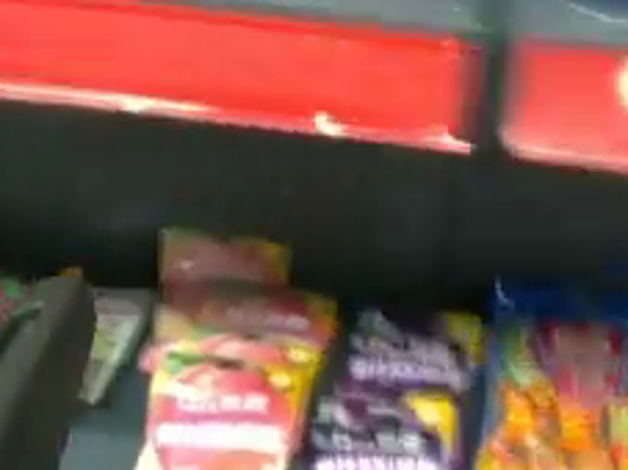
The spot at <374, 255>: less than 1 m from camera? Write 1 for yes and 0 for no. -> 1
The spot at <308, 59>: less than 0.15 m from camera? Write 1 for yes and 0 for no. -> 0
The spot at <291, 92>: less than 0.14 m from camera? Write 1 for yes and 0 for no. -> 0
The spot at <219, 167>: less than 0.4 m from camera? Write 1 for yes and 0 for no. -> 0
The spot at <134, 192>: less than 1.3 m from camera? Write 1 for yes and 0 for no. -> 1
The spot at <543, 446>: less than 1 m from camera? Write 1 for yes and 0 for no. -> 1
